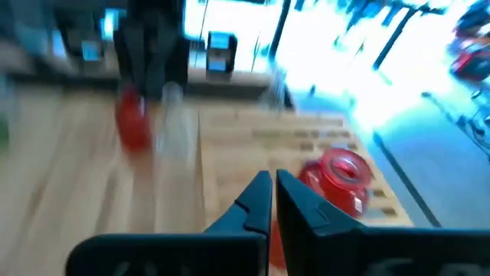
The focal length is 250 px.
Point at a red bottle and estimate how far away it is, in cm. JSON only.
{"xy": [132, 115], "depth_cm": 44.0}
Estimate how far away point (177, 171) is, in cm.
48.6
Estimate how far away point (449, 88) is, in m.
3.061
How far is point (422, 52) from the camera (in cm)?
345.6
